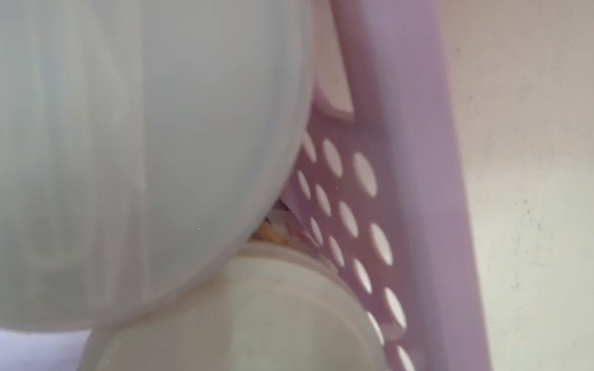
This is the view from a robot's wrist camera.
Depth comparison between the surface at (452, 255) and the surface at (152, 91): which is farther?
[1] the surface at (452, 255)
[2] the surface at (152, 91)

[1]

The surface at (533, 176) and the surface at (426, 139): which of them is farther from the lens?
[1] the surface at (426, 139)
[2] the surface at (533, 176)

[2]

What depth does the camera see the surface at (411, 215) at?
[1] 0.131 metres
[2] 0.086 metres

[2]

